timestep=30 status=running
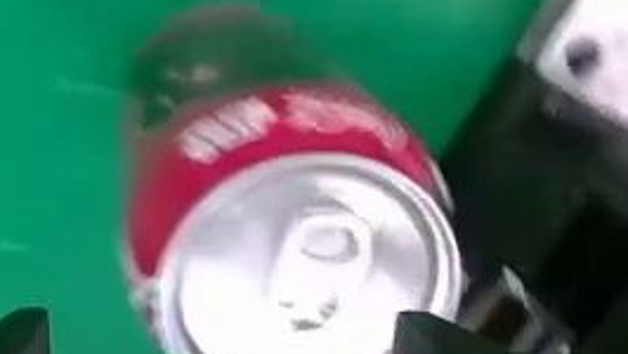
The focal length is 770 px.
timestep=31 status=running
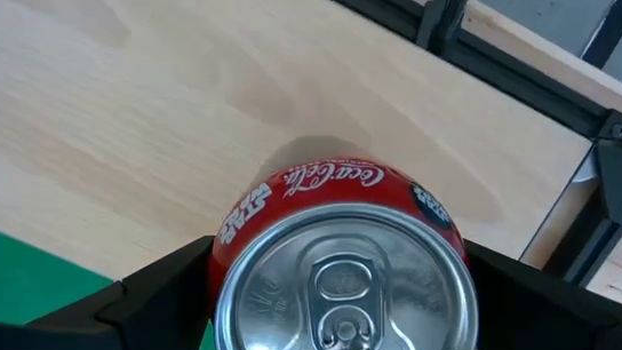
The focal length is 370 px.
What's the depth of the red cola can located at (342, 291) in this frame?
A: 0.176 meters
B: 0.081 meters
B

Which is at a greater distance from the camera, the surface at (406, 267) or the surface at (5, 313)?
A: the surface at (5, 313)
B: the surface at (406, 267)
A

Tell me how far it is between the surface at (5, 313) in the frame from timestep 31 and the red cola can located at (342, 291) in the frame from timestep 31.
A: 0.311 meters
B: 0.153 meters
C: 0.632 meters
A

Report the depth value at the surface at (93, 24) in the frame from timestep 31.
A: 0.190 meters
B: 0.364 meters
A

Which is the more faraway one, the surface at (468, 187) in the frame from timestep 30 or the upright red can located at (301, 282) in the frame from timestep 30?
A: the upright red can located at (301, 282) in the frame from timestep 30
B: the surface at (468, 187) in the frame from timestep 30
B

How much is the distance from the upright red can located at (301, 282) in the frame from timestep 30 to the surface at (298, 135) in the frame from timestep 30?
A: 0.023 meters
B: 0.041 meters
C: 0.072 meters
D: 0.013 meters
A

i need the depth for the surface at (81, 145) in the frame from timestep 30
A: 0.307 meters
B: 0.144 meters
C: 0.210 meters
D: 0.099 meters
C

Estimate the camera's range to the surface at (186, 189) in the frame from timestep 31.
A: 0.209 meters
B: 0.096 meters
A

